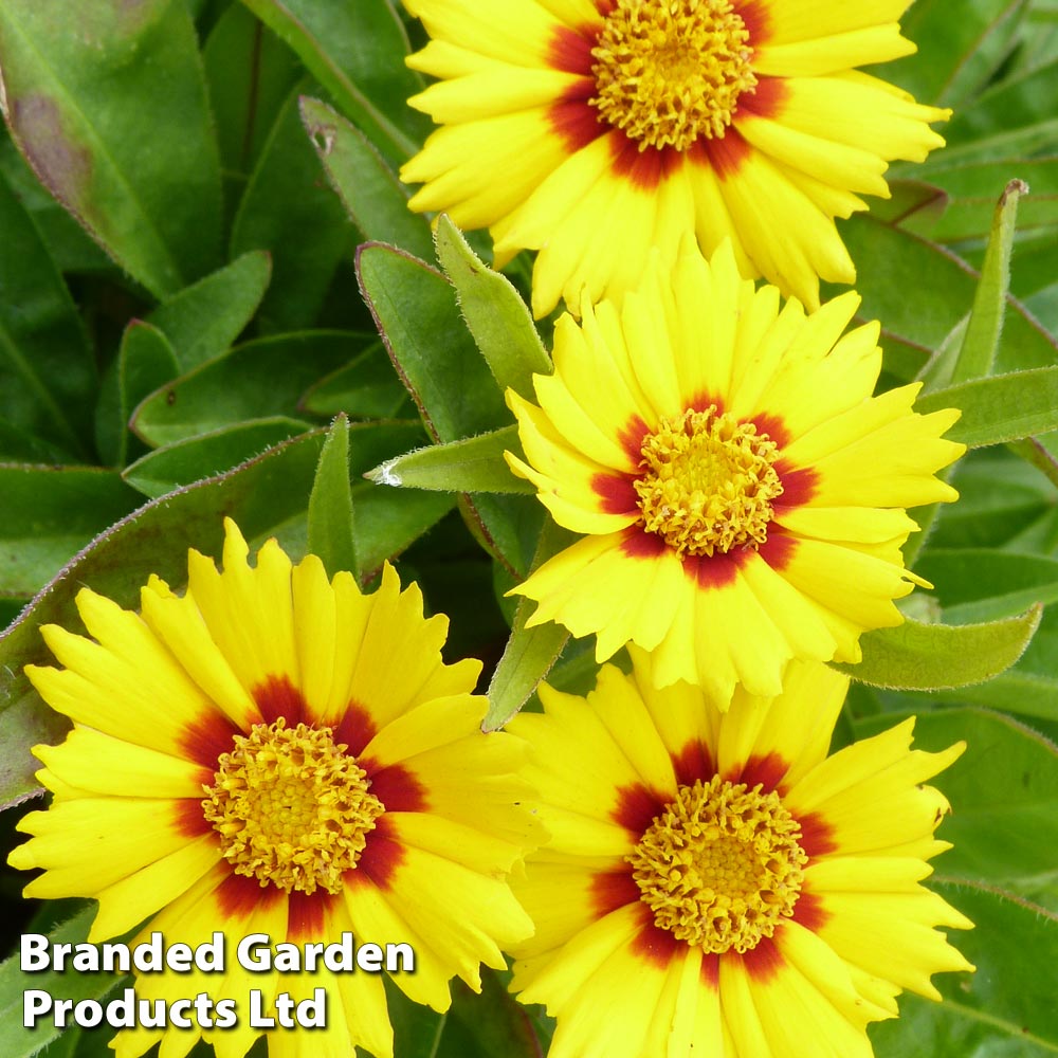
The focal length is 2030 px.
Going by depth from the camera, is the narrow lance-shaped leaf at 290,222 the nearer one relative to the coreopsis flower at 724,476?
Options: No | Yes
No
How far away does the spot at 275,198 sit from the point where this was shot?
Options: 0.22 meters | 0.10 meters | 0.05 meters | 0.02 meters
0.22 meters
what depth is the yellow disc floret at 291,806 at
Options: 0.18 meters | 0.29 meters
0.18 meters
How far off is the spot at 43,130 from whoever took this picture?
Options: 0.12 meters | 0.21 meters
0.21 meters
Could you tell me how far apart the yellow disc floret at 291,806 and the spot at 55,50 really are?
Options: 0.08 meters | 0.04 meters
0.08 meters
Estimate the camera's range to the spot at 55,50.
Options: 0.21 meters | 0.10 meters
0.21 meters
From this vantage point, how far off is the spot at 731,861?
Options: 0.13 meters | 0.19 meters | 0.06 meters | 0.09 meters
0.19 meters
